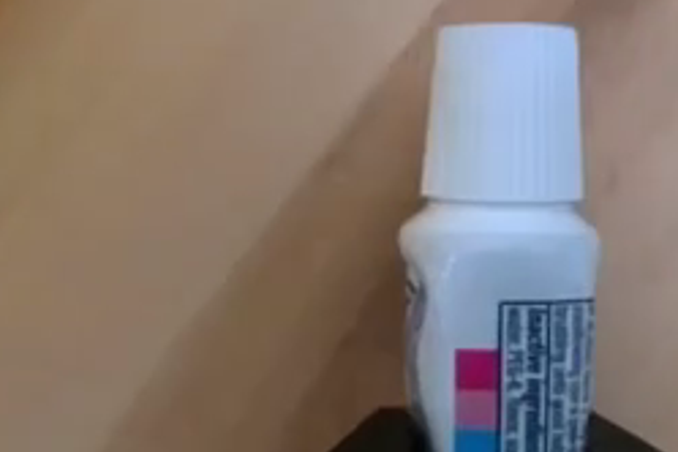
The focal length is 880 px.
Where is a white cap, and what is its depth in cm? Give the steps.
Location: (502, 102)
Edges: (501, 23), (501, 202)
Apparent size = 202 − 23 = 179 px
Actual size ≈ 1.8 cm
Depth = focal length × actual size ÷ apparent size = 880 × 1.8 ÷ 179 = 8.8 cm
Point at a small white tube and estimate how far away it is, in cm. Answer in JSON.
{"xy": [505, 431], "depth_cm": 8.7}
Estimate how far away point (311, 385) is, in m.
0.107
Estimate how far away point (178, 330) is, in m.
0.105
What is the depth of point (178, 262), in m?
0.105
